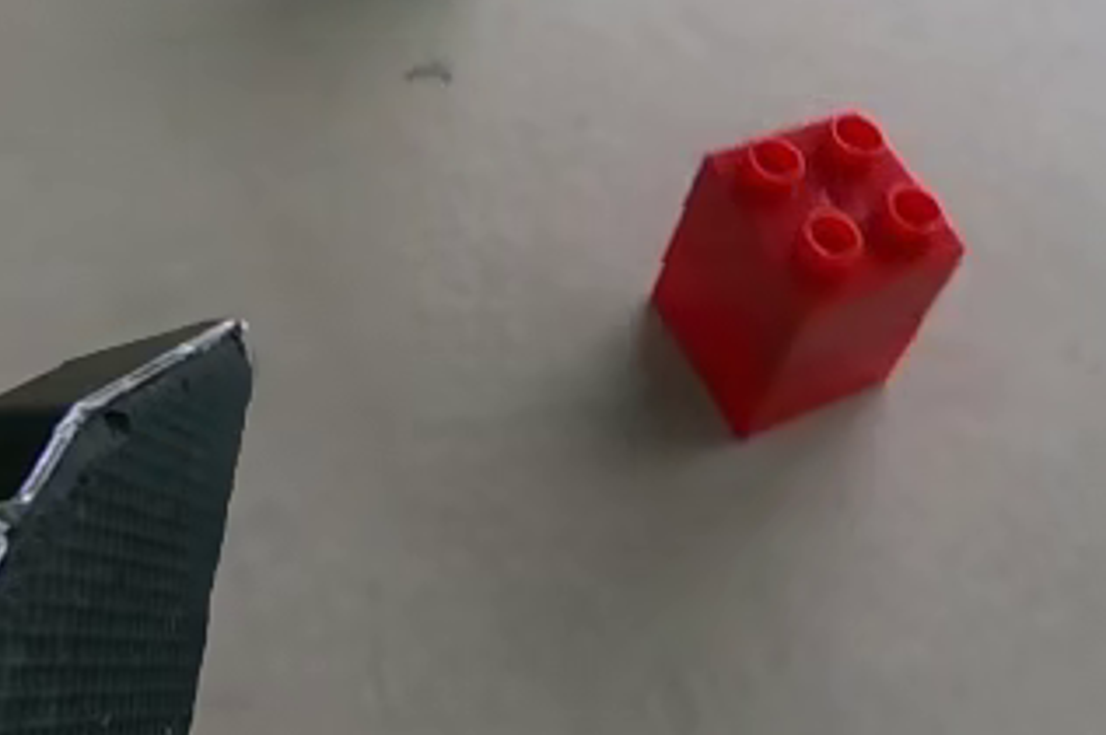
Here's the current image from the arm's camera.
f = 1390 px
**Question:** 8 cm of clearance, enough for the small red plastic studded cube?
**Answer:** yes

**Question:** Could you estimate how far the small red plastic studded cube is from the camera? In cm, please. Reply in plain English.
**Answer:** Judging by eye, the small red plastic studded cube is 19.5 cm from the camera.

